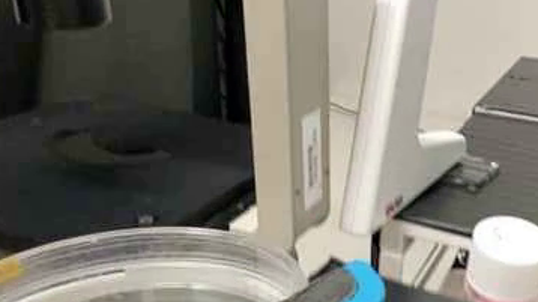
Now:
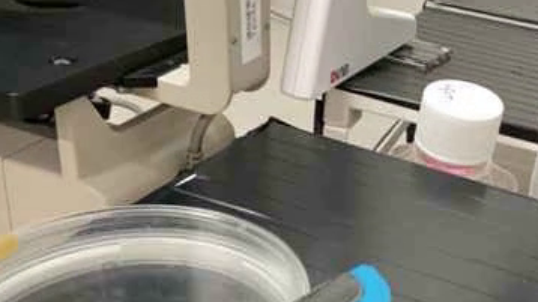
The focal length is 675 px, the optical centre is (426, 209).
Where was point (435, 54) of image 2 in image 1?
[484, 172]
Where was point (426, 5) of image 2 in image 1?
[475, 110]
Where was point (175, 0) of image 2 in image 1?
[243, 137]
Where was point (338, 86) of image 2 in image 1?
[394, 217]
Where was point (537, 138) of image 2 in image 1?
out of view
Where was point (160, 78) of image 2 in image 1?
[231, 224]
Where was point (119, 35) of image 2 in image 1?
[195, 183]
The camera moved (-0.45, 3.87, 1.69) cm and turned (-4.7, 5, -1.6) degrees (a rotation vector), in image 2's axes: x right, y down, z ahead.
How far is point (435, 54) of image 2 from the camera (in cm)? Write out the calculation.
Match in image 1: (484, 172)
Lens distortion: small
With the camera's turn undone = (484, 172) rotated by (4.7, -5, 1.6) degrees = (427, 117)
Disparity in y = 117 − 54 = 63 px
Pixels from centre = 117 − 209 = -92 px
Depth = (focal length × move down − pixels from centre × move ahead) / disparity = (675 × 3.87 − (-92) × 1.69) / 63 = (2612.25 − (-155.48)) / 63 = 2767.73 / 63 = 43.9 cm
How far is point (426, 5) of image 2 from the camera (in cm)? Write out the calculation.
Match in image 1: (475, 110)
Lens distortion: small
With the camera's turn undone = (475, 110) rotated by (4.7, -5, 1.6) degrees = (420, 54)
Disparity in y = 54 − 5 = 49 px
Pixels from centre = 54 − 209 = -155 px
Depth = (focal length × move down − pixels from centre × move ahead) / disparity = (675 × 3.87 − (-155) × 1.69) / 49 = (2612.25 − (-261.95)) / 49 = 2874.2 / 49 = 58.7 cm
